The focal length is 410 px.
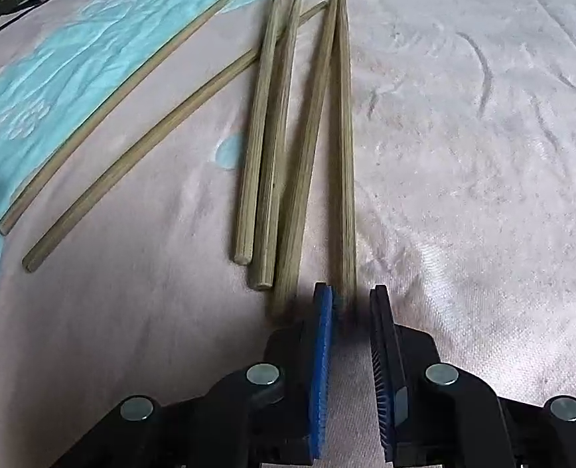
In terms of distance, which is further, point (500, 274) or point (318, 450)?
point (500, 274)

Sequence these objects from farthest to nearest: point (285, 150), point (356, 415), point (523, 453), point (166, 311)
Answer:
point (285, 150) → point (166, 311) → point (356, 415) → point (523, 453)

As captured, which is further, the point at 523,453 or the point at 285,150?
the point at 285,150

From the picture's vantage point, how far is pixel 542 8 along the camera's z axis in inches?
8.77

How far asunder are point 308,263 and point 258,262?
0.057 ft

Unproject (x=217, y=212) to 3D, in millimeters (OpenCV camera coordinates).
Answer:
(-28, -8, 161)

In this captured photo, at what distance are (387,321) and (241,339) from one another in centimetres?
5.3

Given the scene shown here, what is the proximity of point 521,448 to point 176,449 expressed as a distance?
67 mm

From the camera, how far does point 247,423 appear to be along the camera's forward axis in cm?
6.8

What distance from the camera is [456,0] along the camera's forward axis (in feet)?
0.77

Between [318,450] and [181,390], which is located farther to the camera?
[181,390]

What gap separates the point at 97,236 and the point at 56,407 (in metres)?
0.07

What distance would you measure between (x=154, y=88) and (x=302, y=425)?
20.8 centimetres

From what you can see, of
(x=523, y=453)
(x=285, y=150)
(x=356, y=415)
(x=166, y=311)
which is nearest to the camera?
(x=523, y=453)

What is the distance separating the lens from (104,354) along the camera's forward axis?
134 mm

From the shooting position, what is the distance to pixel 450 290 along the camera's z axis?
12.6 centimetres

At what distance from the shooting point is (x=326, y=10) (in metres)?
0.24

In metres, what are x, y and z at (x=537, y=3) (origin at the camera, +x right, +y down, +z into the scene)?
(0.183, -0.171, 0.227)

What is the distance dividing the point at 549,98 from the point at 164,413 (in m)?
0.21

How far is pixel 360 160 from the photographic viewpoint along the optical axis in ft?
0.54

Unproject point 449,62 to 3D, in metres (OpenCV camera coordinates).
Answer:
(0.085, -0.092, 0.193)

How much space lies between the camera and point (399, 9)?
0.769 feet

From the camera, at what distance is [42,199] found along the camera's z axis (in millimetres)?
185
